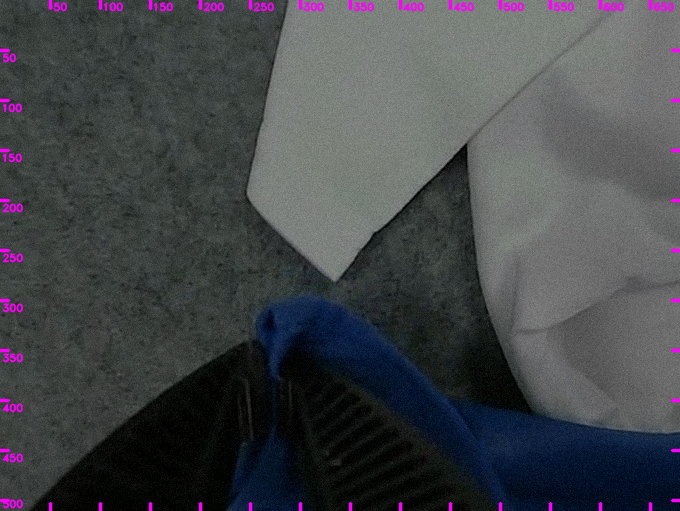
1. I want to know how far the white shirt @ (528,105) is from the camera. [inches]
6.0 inches
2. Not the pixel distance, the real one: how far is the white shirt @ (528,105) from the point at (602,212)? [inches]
1.2 inches
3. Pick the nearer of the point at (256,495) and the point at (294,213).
the point at (256,495)
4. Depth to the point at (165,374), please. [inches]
6.8 inches
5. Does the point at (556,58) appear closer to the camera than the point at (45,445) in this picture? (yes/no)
yes
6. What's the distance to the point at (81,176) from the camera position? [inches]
6.3 inches
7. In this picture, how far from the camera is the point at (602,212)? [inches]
6.1 inches
